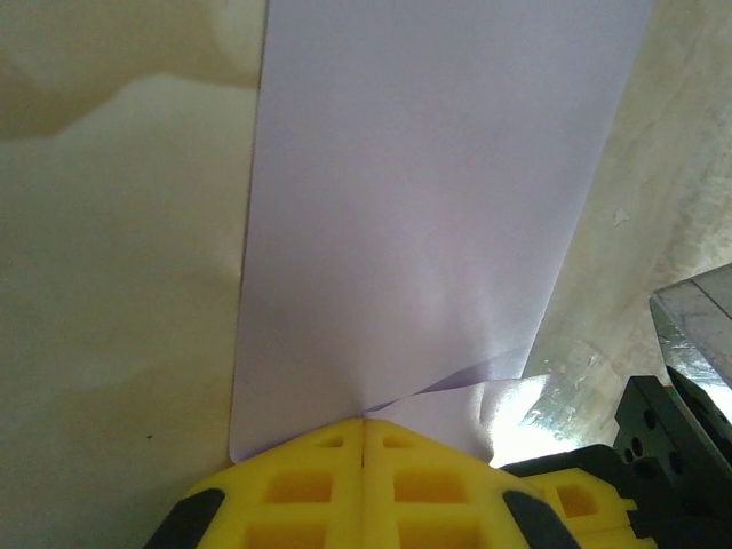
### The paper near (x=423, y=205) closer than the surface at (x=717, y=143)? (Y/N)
Y

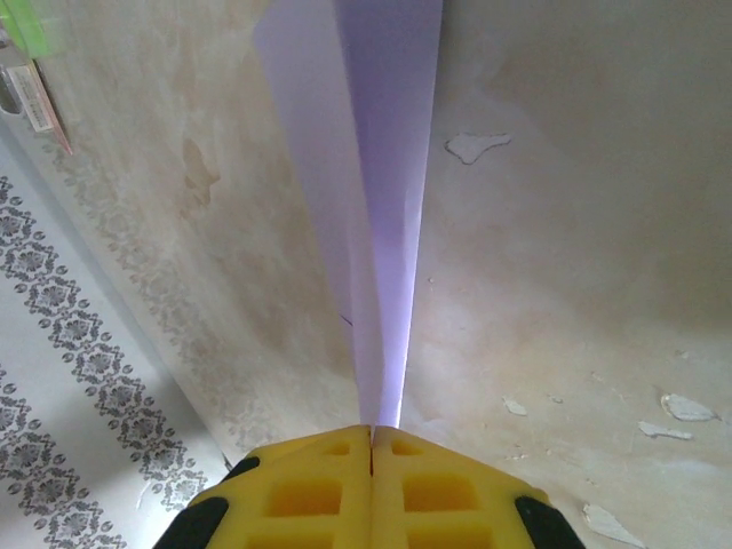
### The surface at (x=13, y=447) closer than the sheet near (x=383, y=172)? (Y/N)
N

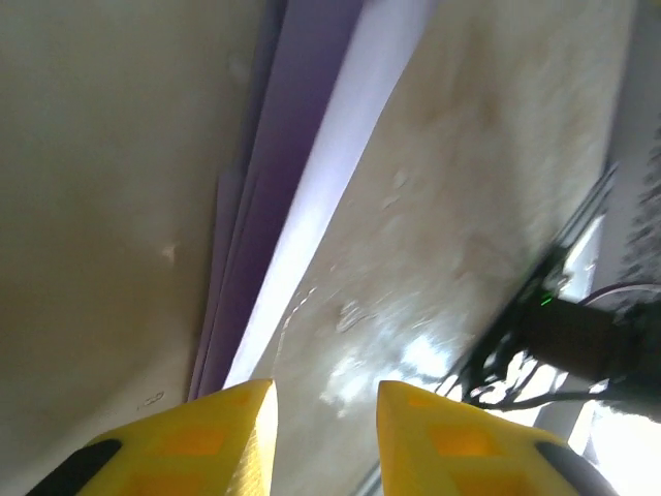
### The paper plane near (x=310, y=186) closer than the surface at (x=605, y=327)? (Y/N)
Y

